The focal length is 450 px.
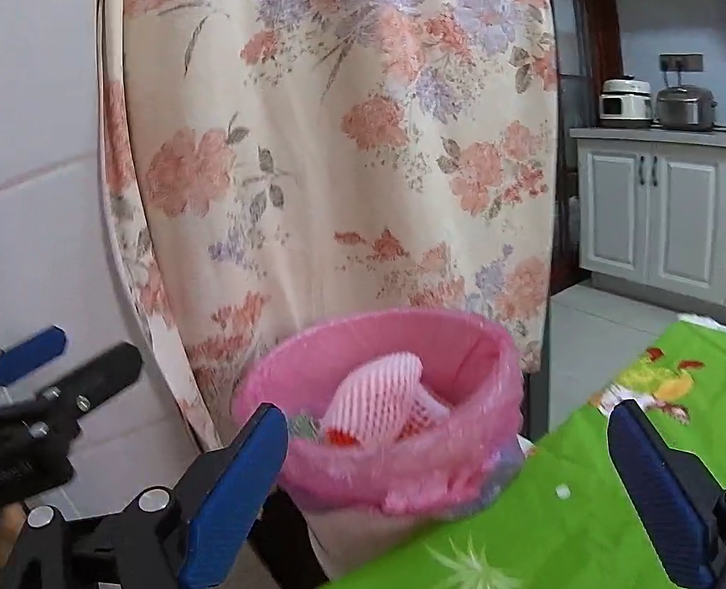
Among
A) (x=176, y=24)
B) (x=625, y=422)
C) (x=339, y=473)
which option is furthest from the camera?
(x=176, y=24)

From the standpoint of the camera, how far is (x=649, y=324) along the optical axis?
157.3 centimetres

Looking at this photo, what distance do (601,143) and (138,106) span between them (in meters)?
1.856

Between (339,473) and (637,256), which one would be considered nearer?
(339,473)

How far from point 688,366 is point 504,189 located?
1.284 ft

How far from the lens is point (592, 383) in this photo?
52.46 inches

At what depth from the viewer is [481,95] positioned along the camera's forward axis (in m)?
0.595

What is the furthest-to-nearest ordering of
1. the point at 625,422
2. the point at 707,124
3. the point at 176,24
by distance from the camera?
1. the point at 707,124
2. the point at 176,24
3. the point at 625,422

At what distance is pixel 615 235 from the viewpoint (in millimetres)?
1761

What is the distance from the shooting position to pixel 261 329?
536 millimetres

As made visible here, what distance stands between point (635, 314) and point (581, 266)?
41.0cm

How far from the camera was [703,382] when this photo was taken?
0.349 metres

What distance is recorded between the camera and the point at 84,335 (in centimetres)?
41.1

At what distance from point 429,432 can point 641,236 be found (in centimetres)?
180.5

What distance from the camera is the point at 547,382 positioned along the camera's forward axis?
0.854 metres

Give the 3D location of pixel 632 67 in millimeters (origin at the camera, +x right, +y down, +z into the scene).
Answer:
(1385, -1243, 1854)

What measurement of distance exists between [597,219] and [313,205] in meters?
1.719

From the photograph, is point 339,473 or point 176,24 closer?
point 339,473

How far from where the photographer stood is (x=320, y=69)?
49.6 centimetres

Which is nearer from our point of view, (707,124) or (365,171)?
(365,171)

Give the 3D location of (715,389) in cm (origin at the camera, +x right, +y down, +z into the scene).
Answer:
(34.2, 9.8, 33.4)

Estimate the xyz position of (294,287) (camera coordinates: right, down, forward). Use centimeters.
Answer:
(-8.6, -0.9, 55.5)

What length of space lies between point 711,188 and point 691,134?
0.743 feet
